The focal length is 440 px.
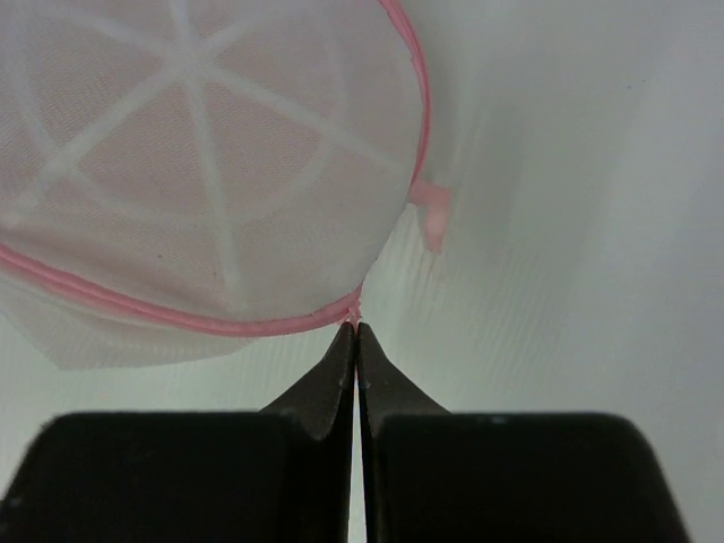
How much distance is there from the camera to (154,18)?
0.673ft

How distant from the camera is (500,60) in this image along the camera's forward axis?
213mm

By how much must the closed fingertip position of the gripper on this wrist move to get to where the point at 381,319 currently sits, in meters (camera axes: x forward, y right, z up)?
(0.091, 0.014, -0.005)

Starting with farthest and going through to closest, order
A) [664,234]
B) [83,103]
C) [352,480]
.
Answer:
[664,234], [83,103], [352,480]

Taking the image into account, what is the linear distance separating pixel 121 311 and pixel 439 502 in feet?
0.756

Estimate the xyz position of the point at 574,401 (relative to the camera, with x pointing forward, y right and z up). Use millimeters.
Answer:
(253, 123, -74)

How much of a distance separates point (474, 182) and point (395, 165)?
0.042 meters

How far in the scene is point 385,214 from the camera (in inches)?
8.79

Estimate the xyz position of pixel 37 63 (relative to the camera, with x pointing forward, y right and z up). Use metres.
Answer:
(0.208, -0.153, 0.099)

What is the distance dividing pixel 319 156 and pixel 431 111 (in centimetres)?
5.9

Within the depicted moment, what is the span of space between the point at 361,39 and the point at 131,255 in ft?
0.500

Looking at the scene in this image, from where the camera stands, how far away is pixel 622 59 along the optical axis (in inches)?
8.41

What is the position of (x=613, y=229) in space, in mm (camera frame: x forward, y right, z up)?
(232, 134, 23)

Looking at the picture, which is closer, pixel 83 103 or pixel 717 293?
pixel 83 103

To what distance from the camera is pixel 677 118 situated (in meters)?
0.220

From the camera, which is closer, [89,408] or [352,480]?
[352,480]

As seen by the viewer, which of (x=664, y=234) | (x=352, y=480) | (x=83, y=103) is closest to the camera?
(x=352, y=480)

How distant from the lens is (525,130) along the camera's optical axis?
220 millimetres

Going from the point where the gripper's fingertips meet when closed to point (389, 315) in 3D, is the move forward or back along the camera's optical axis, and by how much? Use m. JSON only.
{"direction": "forward", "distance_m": 0.091}

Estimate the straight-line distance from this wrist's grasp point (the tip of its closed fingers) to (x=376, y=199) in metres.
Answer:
0.092

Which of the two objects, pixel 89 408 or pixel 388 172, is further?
pixel 89 408

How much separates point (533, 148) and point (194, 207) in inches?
6.78

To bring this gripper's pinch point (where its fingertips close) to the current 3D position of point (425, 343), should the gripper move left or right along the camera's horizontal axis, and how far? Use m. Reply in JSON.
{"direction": "right", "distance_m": 0.038}

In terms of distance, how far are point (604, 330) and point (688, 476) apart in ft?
0.371

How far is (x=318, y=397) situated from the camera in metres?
0.087

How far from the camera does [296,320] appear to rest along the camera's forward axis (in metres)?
0.227

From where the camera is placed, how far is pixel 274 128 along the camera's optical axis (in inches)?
8.34
